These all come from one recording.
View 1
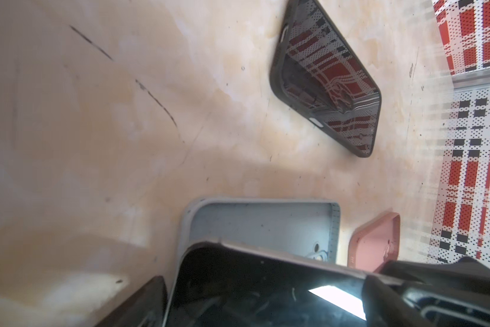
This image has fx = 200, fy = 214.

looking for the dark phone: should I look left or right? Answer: right
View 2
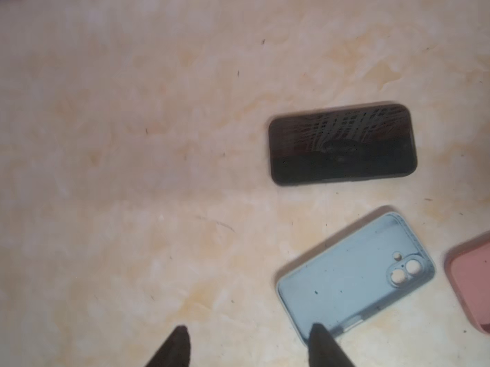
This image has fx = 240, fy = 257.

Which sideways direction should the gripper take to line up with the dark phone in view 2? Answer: right
